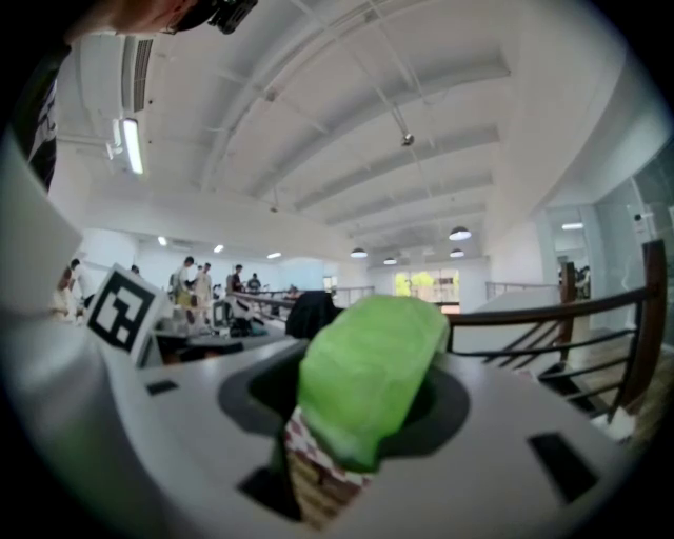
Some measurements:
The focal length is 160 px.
camera to the vegetable seen at (367,372) distance pls
Answer in a sentence. It's about 0.07 meters away.
Which one is less deep in the scene, the point at (197,208) or the point at (444,202)? Tell me briefly. The point at (197,208), by the look of it.
Determine whether the point at (479,187) is positioned at a distance of less than 6 meters from the camera. Yes.
how far between the point at (425,192) and the vegetable seen at (367,372)
Tell me briefly. Straight line: 4.93 meters.
